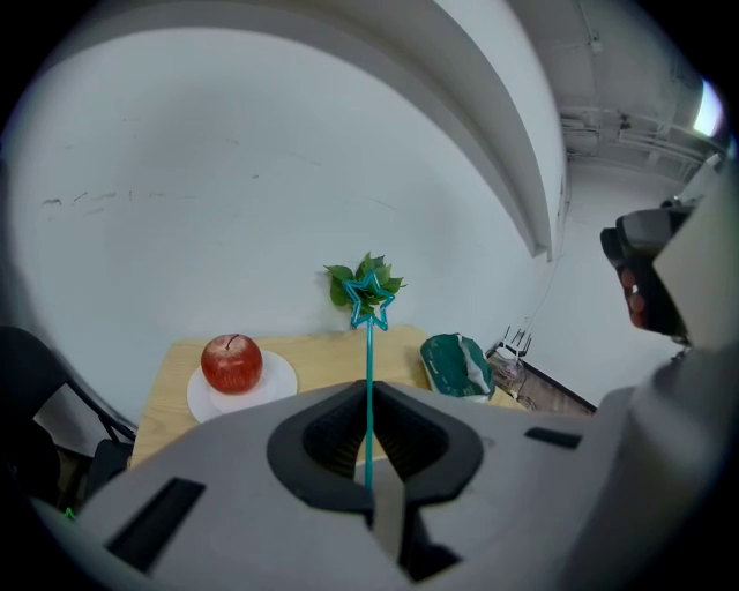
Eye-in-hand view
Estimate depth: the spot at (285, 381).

0.239 m.

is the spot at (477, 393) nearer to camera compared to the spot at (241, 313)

Yes.

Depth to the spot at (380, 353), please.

0.380 m.

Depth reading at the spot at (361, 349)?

0.381 m.

